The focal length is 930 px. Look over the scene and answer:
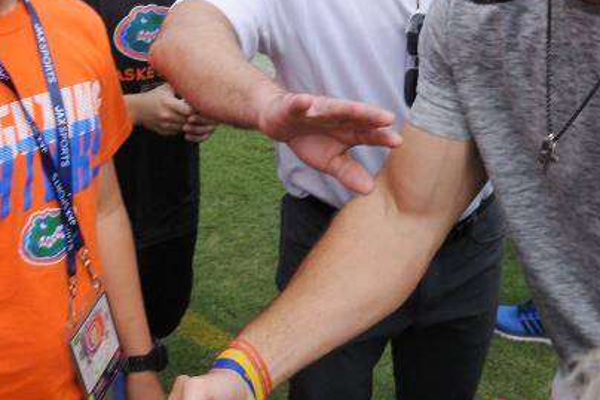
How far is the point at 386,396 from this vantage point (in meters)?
3.86

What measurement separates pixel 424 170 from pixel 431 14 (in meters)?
0.34

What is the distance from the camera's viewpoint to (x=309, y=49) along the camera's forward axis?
2.55 meters

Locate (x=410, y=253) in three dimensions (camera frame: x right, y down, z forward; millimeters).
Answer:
(249, 119, 2155)

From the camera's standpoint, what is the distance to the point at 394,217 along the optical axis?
216 cm

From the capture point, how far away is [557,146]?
1.82m

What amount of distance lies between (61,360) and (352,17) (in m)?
1.17

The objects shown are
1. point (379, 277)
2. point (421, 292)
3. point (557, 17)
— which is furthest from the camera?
point (421, 292)

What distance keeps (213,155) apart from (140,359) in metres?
3.37

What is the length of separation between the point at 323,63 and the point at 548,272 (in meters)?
0.91

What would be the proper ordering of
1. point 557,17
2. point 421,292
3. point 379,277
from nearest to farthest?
1. point 557,17
2. point 379,277
3. point 421,292

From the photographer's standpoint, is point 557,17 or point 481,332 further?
point 481,332

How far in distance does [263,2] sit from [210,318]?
2.02 m

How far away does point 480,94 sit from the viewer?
76.2 inches

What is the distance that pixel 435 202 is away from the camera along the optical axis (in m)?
2.12

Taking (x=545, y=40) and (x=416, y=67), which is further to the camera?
(x=416, y=67)

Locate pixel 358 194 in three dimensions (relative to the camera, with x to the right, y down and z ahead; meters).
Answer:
(0.13, -0.02, 2.19)

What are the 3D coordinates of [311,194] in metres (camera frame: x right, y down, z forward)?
(0.03, -0.02, 2.72)

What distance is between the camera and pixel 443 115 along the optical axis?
2025mm

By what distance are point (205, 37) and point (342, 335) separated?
0.80 m

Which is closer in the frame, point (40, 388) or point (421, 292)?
point (40, 388)

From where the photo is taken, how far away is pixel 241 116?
83.4 inches

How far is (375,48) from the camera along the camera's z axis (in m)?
2.52
